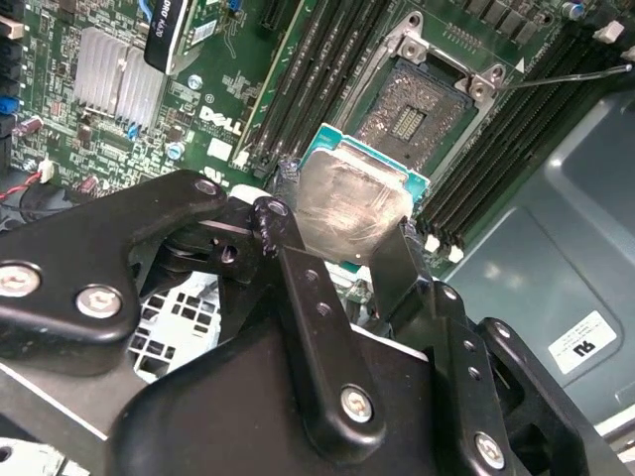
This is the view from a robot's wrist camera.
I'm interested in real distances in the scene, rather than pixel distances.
**How far is it from the spot at pixel (351, 172) over to the spot at pixel (492, 147)?**
About 14.5 cm.

**Straight-line distance, the spot at pixel (205, 86) to the spot at pixel (209, 143)?**
Just about 3.4 cm.

**How far from the camera would you say the spot at pixel (209, 143) is?**
The depth is 24.5 cm.

**Judging from the image, how far is the spot at pixel (51, 157) from the spot at pixel (162, 57)?**
Looks like 15.0 cm.

**please estimate depth for the spot at pixel (205, 86)**
It's 22.5 cm away.

**Tell me the distance from the camera to the spot at pixel (51, 157).**
Close to 25.2 cm.

**For the spot at pixel (492, 147) and the spot at pixel (162, 57), which is farther from the camera?**
The spot at pixel (492, 147) is the farther one.

